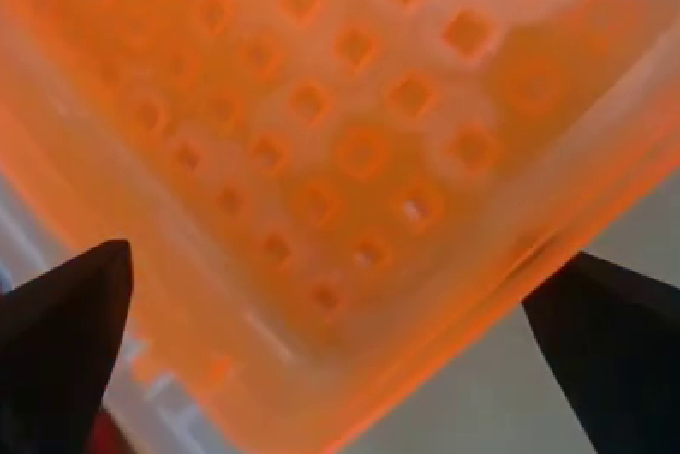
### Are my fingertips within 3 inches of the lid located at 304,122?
yes

